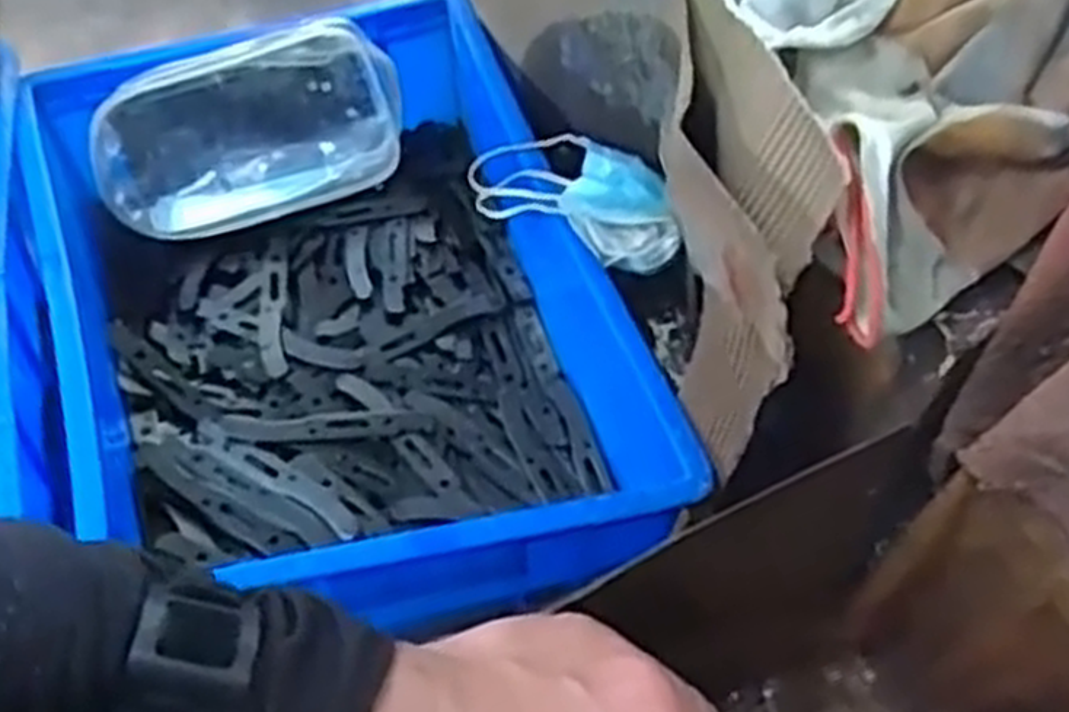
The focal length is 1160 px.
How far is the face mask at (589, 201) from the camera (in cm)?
68.2
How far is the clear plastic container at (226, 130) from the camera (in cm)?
78.4
